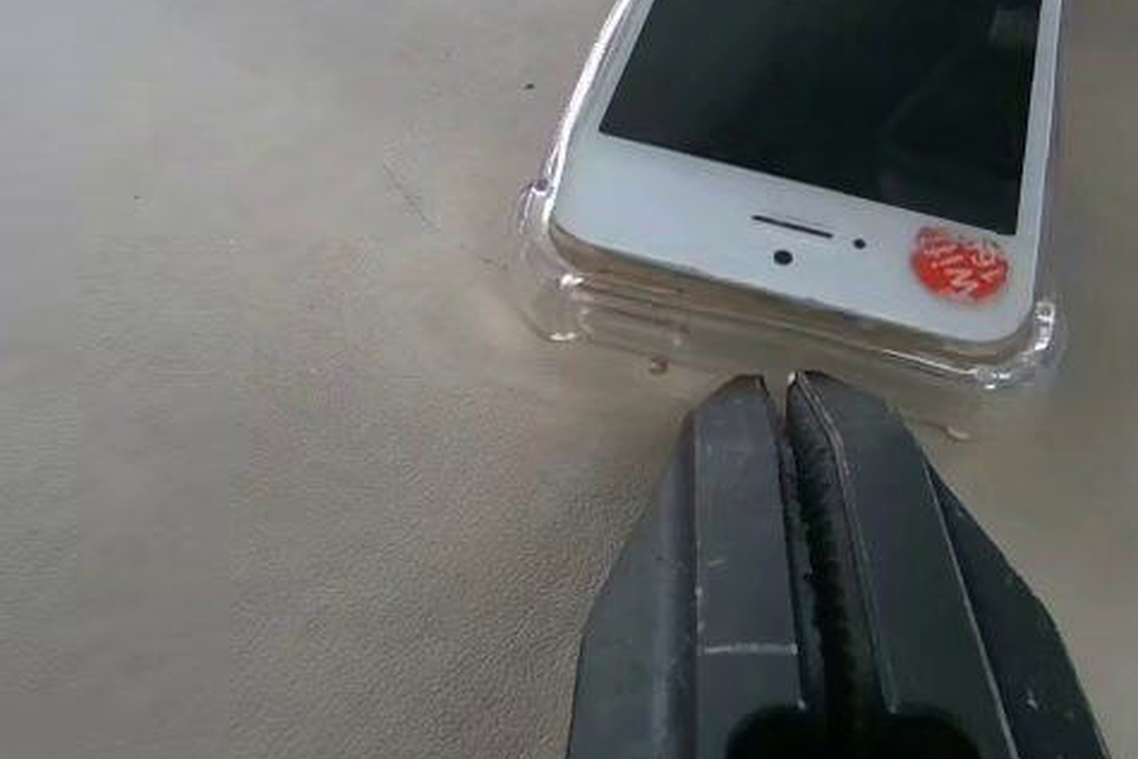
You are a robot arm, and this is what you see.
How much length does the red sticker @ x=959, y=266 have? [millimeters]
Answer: 11 mm
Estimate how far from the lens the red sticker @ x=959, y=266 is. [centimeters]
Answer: 10.6 cm
